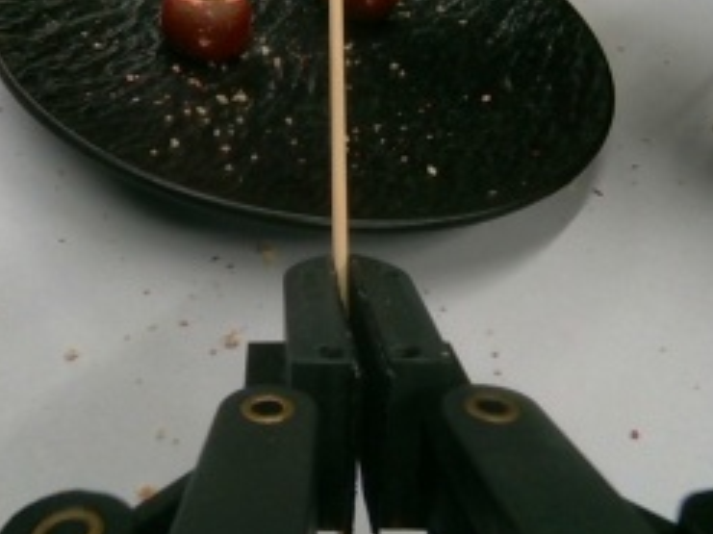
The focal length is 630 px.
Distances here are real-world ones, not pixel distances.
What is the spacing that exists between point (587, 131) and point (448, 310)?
0.076 m

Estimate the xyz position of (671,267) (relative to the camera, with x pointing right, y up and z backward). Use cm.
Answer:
(9.4, 0.0, -20.2)

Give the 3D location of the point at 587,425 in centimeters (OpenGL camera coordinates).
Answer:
(5.5, -3.8, -15.8)

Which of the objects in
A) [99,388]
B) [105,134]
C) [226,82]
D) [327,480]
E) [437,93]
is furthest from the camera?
[437,93]

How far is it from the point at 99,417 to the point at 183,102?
0.098 meters

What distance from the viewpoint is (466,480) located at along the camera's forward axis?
6.3cm

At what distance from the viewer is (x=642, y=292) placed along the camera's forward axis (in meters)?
0.192

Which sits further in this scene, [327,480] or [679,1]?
[679,1]

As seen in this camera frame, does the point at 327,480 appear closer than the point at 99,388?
Yes

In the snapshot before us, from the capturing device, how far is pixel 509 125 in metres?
0.207

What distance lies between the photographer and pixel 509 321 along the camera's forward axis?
17.3 cm

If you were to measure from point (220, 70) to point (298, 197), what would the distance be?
69mm

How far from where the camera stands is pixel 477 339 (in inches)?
6.55

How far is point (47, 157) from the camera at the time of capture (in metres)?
0.172

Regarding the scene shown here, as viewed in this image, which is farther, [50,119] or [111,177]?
[111,177]

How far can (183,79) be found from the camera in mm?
191

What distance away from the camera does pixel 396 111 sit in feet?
0.678

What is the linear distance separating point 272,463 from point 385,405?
1.9 cm

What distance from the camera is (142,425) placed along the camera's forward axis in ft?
0.425

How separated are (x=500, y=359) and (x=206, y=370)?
0.244 ft

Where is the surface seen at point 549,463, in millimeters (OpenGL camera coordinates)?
(18, -19, -62)

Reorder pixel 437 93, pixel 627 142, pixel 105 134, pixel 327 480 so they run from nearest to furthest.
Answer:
pixel 327 480
pixel 105 134
pixel 437 93
pixel 627 142

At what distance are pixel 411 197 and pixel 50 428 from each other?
104 millimetres
